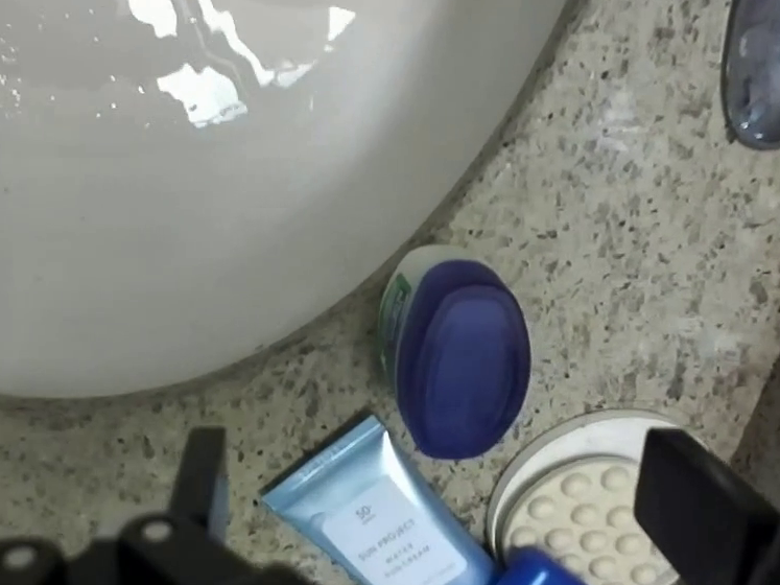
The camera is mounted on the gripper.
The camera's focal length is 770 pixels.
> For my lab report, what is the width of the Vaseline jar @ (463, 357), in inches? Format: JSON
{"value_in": 1.6}
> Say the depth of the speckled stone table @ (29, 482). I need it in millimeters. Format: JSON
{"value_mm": 276}
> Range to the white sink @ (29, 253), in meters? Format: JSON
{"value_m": 0.248}
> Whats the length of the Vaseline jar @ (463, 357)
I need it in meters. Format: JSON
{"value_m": 0.062}
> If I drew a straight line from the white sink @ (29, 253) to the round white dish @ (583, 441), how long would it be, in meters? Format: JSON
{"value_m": 0.199}
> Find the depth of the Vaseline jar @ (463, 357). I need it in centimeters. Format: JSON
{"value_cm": 20.2}
